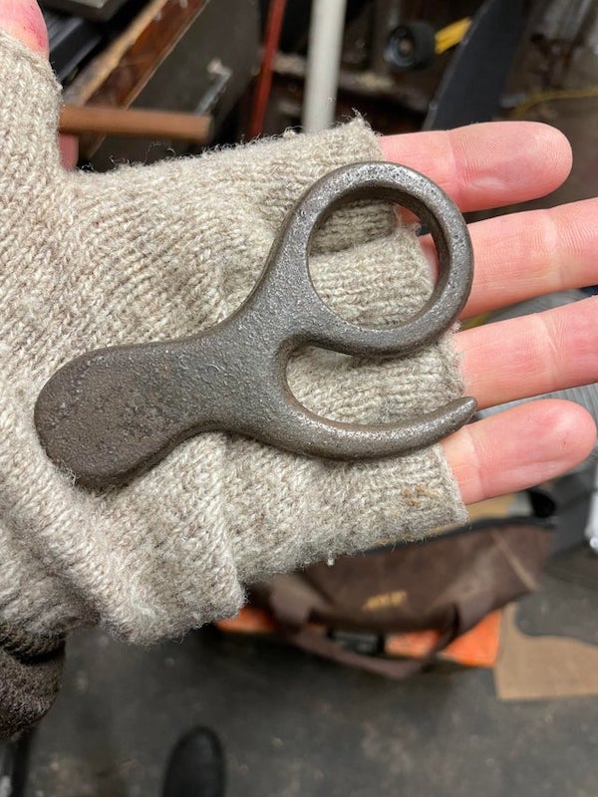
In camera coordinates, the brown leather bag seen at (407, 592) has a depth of 1.038 meters.
